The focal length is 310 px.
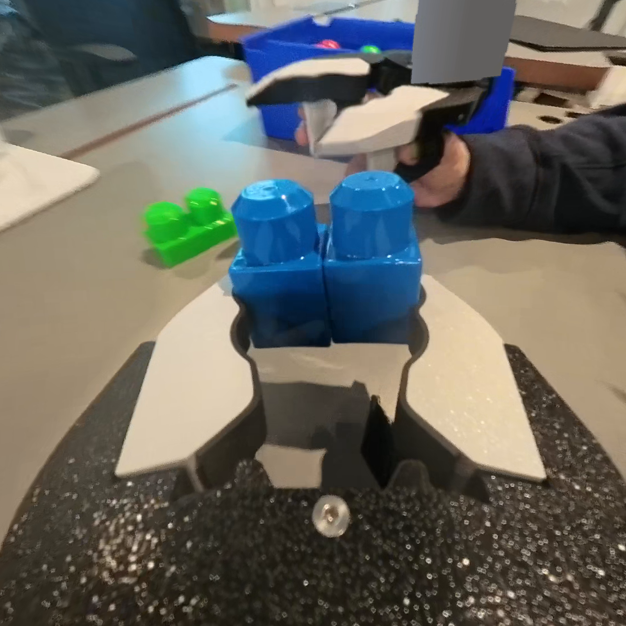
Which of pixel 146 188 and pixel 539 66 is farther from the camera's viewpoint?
pixel 539 66

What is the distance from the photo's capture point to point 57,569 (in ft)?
0.168

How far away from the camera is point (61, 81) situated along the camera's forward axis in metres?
2.488

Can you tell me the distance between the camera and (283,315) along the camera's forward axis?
114 millimetres

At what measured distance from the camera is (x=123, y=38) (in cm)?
92.4

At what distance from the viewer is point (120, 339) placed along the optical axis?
0.208 meters

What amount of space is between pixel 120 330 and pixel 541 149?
1.122 feet

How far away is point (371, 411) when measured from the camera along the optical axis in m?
0.175

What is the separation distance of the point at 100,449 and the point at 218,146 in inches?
16.25

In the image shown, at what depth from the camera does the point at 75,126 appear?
431 millimetres

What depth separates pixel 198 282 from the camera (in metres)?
0.240

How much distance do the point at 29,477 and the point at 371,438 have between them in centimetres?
16.4

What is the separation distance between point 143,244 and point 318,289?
0.223 meters

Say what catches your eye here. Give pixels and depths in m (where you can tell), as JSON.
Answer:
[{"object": "blue bin", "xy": [277, 112]}, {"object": "blue two-stud mega block", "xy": [326, 271], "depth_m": 0.101}, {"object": "white flat board", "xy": [13, 185], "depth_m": 0.321}, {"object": "green two-stud block", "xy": [188, 226], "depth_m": 0.250}, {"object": "dark sleeve", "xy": [561, 173], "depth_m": 0.239}, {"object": "grey table", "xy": [74, 327], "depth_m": 0.214}]

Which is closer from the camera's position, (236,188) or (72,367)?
(72,367)

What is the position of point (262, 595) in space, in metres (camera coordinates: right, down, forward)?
(-0.007, 0.037, 0.044)

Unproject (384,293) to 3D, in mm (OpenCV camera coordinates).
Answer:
(24, -7, 103)
